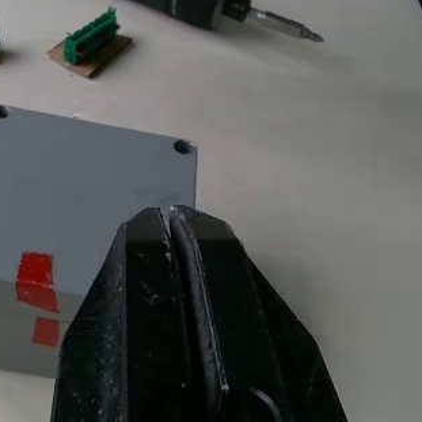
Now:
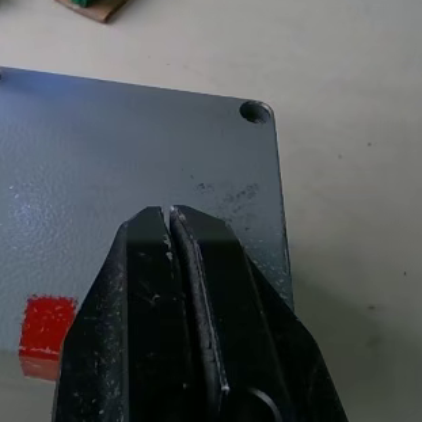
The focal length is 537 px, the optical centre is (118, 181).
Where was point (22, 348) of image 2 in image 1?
[18, 280]
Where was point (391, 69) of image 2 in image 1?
[316, 125]
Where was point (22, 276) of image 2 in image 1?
[20, 237]
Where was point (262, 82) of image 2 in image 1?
[211, 130]
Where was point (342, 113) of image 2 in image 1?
[272, 157]
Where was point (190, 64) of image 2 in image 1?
[155, 113]
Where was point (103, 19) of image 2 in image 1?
[89, 75]
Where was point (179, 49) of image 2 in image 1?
[148, 101]
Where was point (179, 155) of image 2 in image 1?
[130, 170]
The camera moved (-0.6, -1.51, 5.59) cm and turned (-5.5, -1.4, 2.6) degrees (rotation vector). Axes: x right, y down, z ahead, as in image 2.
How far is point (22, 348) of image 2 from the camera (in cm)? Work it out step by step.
Same point in image 1: (18, 280)
Lens distortion: small
With the camera's turn undone = (18, 280) rotated by (5.5, 1.4, -2.6) degrees = (36, 231)
Parallax in y = 231 − 348 = -117 px
Pixels from centre = 231 − 181 = 50 px
Depth = (focal length × move down − pixels from centre × move ahead) ÷ parallax = (537 × (-1.51) − 50 × 5.59) ÷ (-117) = (-810.87 − 279.5) ÷ (-117) = -1090.37 ÷ (-117) = 9.3 cm
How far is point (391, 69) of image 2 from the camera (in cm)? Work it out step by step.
Same point in image 1: (316, 125)
Lens distortion: small
With the camera's turn undone = (316, 125) rotated by (5.5, 1.4, -2.6) degrees = (330, 62)
Parallax in x = 330 − 391 = -61 px
Pixels from centre = 330 − 118 = 212 px
Depth = (focal length × move right − pixels from centre × move ahead) ÷ parallax = (537 × (-0.6) − 212 × 5.59) ÷ (-61) = (-322.2 − 1185.08) ÷ (-61) = -1507.28 ÷ (-61) = 24.7 cm
